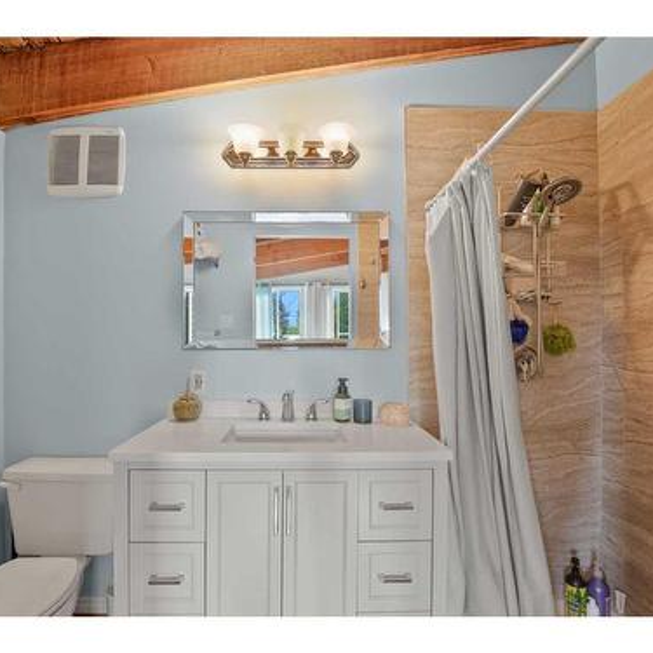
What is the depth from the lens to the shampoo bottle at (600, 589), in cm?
193.3
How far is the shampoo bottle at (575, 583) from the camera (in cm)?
196.8
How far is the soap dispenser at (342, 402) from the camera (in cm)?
193.3
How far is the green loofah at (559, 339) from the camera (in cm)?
199.1
